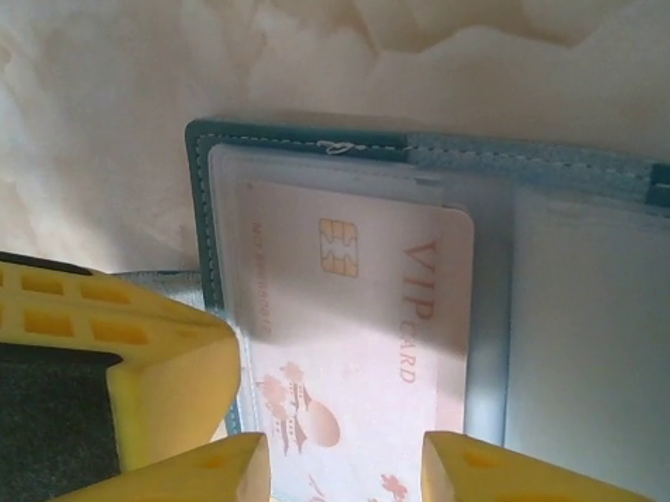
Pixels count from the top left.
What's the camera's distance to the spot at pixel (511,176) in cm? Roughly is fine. 9
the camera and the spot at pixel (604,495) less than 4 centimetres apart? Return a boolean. false
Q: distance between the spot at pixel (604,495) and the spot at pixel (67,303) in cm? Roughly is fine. 9
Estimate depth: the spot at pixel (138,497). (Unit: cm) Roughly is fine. 7
